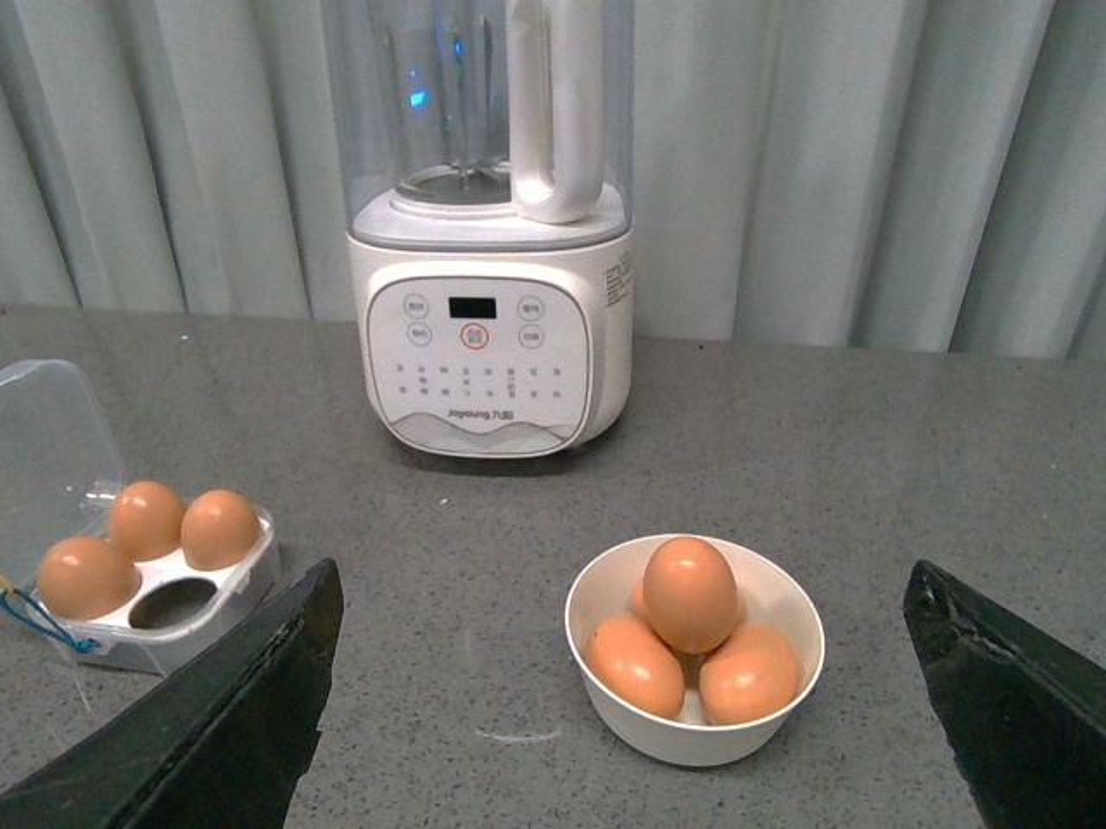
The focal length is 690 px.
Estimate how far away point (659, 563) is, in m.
0.313
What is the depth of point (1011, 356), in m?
0.675
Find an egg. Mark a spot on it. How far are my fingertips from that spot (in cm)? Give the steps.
Where the fingertips would meet: pixel (608, 578), depth ≈ 10.0 cm
Egg: pixel (688, 593), depth ≈ 30.1 cm
Forward = object depth - fingertip depth = 30.1 - 10.0 = 20.1 cm
Right of the fingertips ≈ 5.1 cm
Down from the fingertips ≈ 5.2 cm
Total distance = sqrt(forward^2 + right^2 + down^2) = sqrt(20.1^2 + 5.1^2 + 5.2^2) = 21.4 cm
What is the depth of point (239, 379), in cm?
65.5
